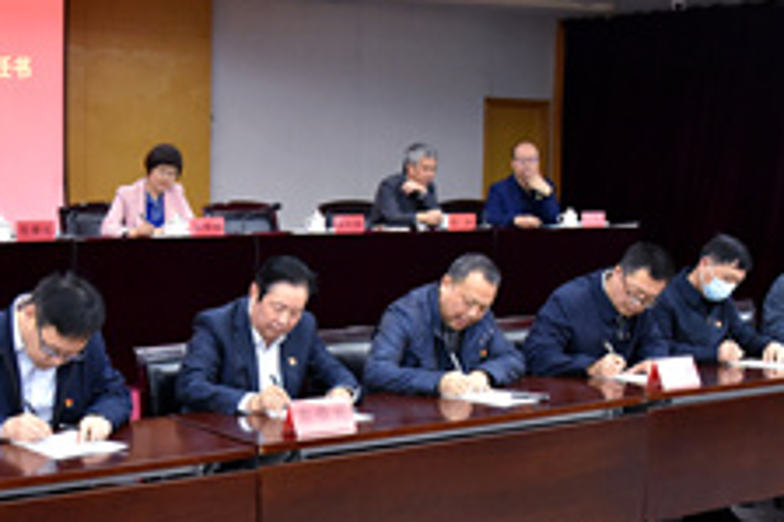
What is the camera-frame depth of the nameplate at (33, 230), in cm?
618.2
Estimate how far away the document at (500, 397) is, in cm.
377.9
